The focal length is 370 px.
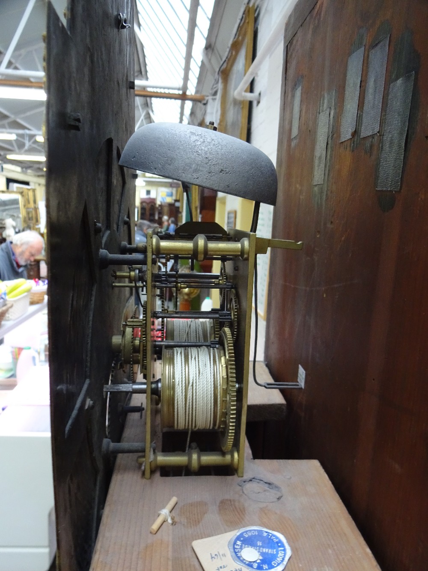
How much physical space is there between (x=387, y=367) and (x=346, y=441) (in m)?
0.32

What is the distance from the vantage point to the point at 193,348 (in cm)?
112

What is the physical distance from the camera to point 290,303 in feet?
5.25

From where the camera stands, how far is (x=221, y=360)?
41.6 inches

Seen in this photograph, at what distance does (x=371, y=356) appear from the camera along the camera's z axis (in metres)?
0.97

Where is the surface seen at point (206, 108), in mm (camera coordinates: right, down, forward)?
(-118, -2785, 5820)

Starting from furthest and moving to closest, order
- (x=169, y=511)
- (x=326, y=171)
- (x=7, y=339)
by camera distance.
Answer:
(x=7, y=339), (x=326, y=171), (x=169, y=511)

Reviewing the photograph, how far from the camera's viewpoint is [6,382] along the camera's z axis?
2252mm

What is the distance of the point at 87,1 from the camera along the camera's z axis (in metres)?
0.82

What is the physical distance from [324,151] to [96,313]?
934 millimetres

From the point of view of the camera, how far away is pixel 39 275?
5.65 m

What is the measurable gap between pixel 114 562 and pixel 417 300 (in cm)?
85

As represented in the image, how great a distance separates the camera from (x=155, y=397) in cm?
144

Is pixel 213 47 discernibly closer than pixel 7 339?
No

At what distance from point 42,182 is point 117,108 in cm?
1842

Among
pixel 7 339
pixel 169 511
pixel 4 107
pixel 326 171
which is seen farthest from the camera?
pixel 4 107

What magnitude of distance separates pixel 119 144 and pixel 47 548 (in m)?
1.63

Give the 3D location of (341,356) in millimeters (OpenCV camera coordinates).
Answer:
(388, 215, 1125)

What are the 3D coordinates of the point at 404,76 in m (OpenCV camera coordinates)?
(0.43, -0.47, 0.84)

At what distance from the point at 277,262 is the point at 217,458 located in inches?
39.9

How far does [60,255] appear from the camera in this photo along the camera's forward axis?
684 millimetres

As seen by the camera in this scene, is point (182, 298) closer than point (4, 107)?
Yes
